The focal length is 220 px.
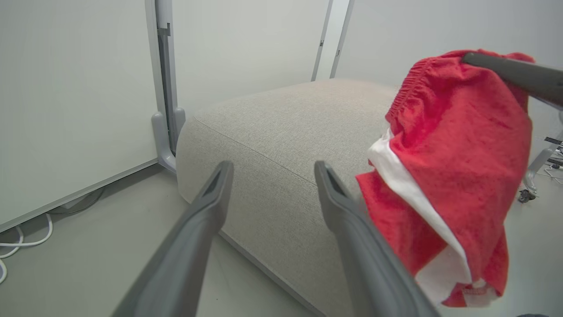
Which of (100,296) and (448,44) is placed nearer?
(100,296)

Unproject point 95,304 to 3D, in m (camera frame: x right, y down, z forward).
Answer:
(-0.389, 0.319, 0.420)

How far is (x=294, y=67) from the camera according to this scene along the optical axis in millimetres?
1259

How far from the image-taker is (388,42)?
48.43 inches

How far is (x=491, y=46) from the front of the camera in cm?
98.1

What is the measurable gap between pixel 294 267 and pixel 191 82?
67.5 centimetres

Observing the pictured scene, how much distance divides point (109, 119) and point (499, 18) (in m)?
1.625

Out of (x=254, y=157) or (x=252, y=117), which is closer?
(x=254, y=157)

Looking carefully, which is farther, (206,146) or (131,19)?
(131,19)

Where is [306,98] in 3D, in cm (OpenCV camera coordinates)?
(7.2, -15.3, 60.8)

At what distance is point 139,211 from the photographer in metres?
0.641

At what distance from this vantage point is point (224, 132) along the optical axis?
0.434 m

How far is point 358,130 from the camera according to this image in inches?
17.97

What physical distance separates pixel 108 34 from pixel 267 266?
0.649m

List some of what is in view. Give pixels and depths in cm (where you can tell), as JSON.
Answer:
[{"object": "garment", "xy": [457, 167]}, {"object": "seat cushion", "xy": [285, 128], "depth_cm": 43.2}]

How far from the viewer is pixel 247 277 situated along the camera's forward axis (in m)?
0.524

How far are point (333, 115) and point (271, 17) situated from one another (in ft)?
2.223

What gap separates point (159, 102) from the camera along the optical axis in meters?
0.680
